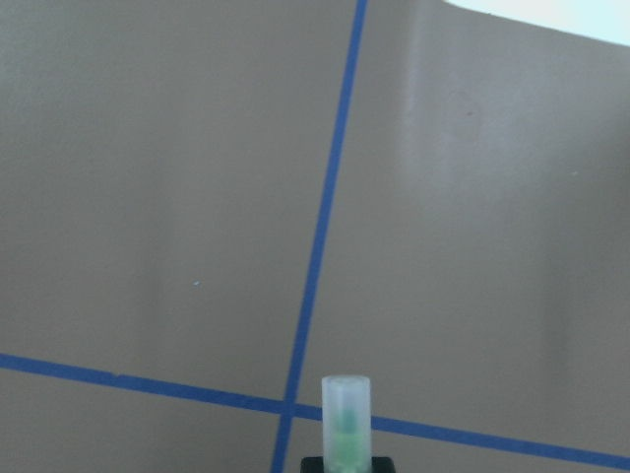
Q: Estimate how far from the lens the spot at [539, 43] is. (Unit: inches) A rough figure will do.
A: 17 in
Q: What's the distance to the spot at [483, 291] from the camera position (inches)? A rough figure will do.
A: 15 in
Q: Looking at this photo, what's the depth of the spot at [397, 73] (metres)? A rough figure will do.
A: 0.41 m
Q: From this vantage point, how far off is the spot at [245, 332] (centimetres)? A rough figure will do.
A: 35 cm
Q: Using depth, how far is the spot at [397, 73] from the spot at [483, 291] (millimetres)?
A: 206 mm
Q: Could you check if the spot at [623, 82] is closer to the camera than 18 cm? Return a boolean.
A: false
